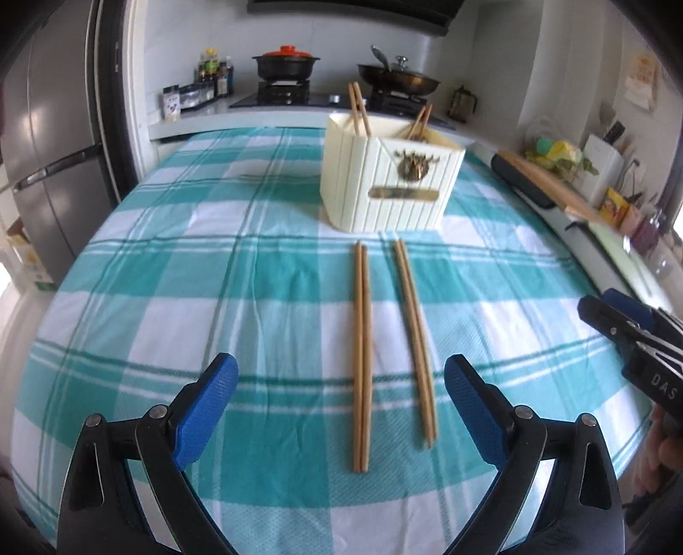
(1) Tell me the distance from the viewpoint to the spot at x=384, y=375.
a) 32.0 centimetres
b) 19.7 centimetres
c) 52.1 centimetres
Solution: b)
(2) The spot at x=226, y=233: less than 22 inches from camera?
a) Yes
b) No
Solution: a)
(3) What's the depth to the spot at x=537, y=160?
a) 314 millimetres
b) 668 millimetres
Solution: b)
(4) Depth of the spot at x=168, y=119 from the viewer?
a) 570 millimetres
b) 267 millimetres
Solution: a)
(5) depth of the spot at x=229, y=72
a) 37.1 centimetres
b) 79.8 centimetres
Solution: b)
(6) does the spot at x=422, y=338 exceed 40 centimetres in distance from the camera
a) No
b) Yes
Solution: a)
